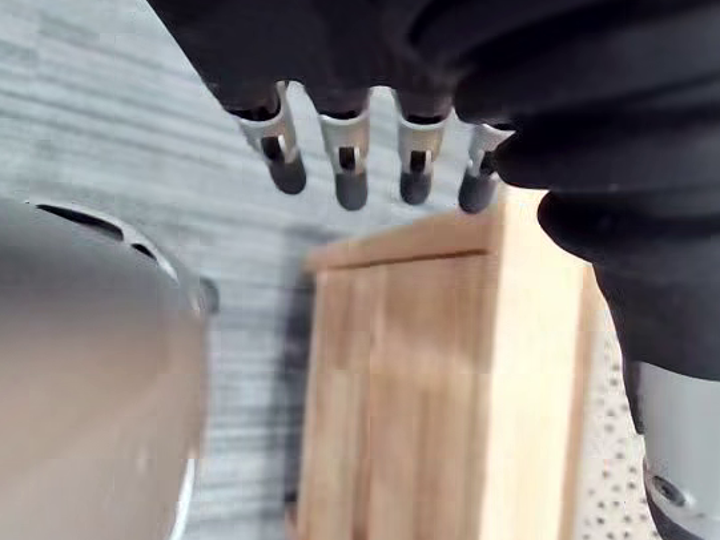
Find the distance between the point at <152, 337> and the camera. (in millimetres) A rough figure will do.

184 mm

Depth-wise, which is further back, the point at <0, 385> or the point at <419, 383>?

The point at <419, 383>

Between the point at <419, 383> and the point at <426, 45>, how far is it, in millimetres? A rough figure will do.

244 mm

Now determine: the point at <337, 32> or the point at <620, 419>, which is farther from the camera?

The point at <620, 419>

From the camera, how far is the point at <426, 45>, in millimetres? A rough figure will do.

62 mm

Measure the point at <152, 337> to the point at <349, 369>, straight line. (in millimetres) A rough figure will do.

237 mm

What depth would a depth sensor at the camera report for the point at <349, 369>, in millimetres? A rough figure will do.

395 mm

